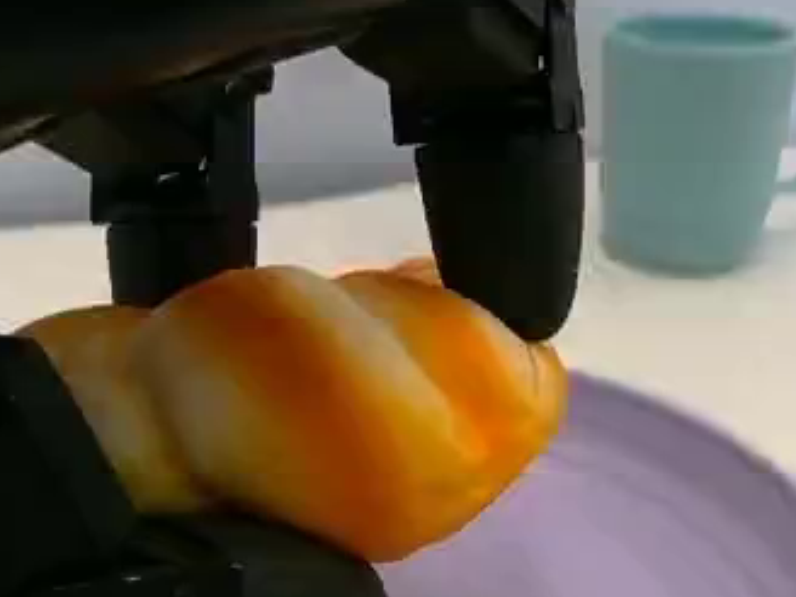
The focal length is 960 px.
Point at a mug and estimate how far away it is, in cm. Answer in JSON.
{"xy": [700, 83], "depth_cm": 35.1}
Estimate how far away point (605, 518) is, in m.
0.248
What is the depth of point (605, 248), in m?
0.414
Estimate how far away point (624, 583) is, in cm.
22.9
